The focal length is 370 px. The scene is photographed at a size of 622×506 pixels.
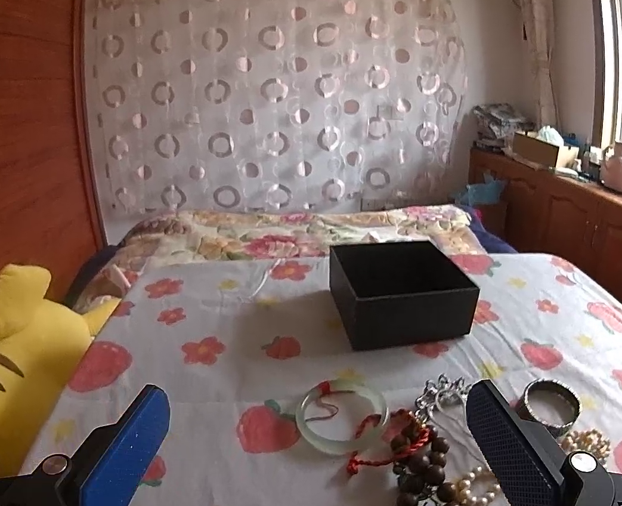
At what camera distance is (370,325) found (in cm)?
32.4

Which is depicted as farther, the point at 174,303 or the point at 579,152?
the point at 579,152

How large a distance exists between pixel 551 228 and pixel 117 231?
2530 millimetres

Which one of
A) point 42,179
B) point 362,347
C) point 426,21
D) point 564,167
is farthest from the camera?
point 426,21

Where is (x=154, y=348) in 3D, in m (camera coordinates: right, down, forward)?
(-0.159, 0.094, 0.339)

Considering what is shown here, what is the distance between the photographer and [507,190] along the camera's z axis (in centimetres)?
190.2

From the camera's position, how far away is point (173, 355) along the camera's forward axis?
0.332 meters

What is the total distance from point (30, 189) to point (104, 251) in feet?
1.471

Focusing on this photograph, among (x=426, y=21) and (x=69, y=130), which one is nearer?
(x=69, y=130)

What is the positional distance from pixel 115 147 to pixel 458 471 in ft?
7.627

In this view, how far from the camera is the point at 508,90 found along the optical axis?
6.859 ft

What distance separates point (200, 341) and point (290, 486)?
0.619 ft

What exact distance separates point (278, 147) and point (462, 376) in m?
1.989

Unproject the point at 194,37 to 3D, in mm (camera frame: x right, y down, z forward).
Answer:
(-672, -1252, 1784)

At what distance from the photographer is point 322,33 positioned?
6.126 feet

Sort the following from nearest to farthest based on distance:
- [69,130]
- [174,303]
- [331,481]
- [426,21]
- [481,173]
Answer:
[331,481]
[174,303]
[69,130]
[426,21]
[481,173]

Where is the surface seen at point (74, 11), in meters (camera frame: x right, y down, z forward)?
(-0.811, -0.854, 0.859)

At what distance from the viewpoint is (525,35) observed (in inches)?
71.72

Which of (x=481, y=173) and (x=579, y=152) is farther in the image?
(x=481, y=173)

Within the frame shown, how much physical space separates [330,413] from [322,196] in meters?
2.057

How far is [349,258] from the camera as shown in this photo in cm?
42.7

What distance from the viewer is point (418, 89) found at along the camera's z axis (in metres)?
2.037

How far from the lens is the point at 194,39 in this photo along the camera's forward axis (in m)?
1.788
